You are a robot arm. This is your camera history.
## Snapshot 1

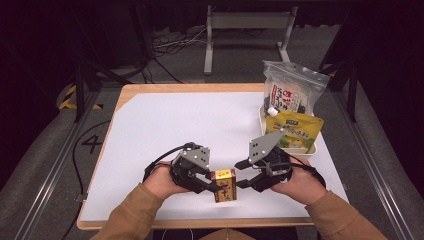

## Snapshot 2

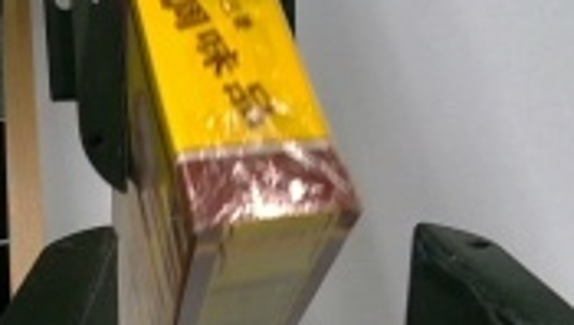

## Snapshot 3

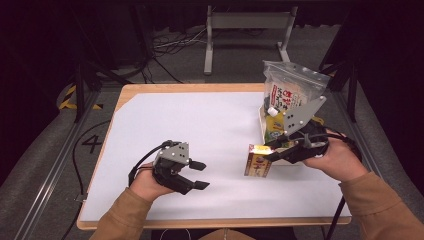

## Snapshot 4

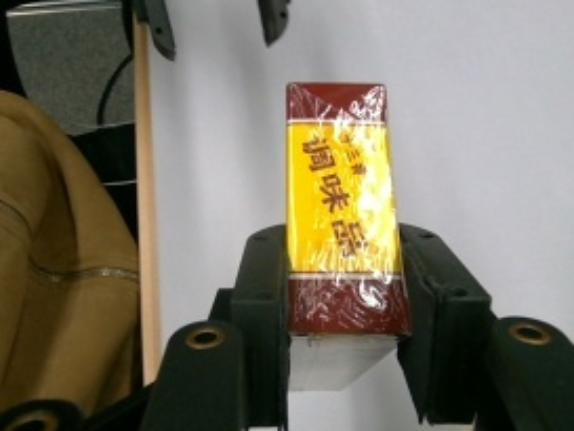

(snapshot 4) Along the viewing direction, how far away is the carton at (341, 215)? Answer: About 9.3cm.
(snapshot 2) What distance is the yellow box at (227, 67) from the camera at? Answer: About 10.5cm.
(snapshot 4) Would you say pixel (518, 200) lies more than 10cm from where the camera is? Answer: Yes.
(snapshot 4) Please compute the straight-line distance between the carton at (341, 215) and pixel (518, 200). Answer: About 29.6cm.
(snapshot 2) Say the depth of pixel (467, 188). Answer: About 28.8cm.
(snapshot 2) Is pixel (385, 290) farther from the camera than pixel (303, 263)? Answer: Yes.
